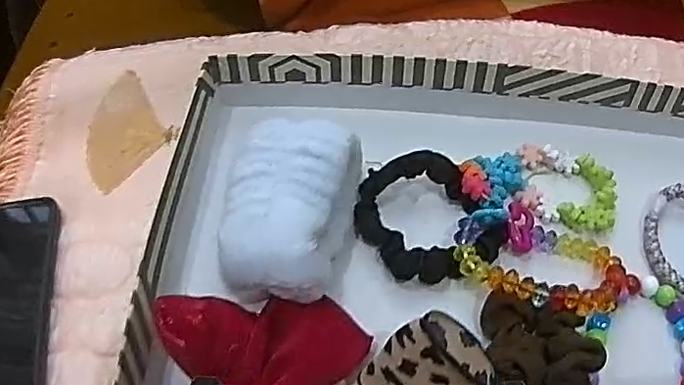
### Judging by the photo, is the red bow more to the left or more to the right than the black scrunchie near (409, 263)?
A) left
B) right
A

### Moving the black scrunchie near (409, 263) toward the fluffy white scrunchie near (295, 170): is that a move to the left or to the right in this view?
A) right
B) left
B

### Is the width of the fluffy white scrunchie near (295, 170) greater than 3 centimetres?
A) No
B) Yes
B

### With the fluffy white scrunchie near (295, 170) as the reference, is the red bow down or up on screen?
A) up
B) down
B

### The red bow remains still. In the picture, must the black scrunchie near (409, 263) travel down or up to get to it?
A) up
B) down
B

